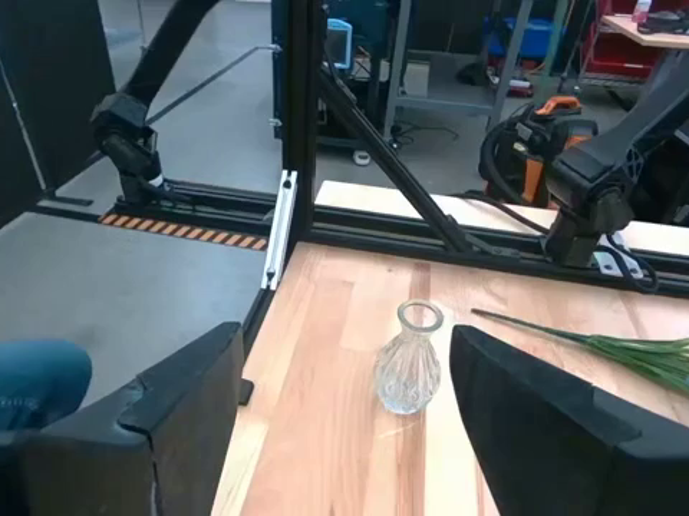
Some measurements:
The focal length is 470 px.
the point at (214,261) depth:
192 centimetres
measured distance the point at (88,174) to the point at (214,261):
115 centimetres
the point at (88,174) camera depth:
248 centimetres
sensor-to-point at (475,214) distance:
73 centimetres
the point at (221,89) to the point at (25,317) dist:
259 centimetres
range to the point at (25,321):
156 centimetres
